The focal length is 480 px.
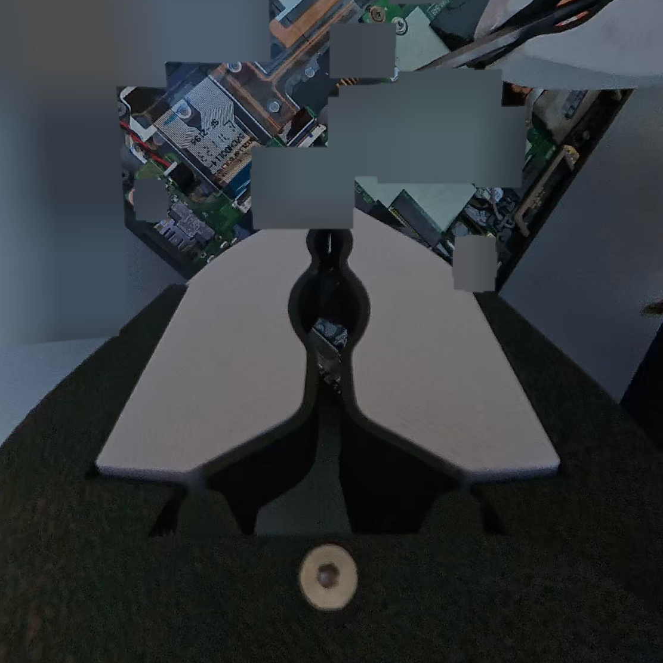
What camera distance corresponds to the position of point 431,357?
0.266ft

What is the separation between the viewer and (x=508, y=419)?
0.07 meters

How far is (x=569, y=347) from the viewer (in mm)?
221

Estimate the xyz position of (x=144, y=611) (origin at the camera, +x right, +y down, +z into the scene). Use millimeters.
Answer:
(-18, 26, 52)

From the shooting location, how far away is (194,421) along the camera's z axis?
72 millimetres

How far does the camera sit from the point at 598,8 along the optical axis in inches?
4.42

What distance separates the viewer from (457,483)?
2.62 inches

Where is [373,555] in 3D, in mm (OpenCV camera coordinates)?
(5, 22, 56)

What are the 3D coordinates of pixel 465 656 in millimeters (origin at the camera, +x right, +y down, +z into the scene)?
(12, 28, 50)

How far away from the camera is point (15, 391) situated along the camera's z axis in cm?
14.3

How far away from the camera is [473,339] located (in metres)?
0.08

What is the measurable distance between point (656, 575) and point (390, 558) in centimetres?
3.0

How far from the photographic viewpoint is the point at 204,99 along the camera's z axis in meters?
0.14
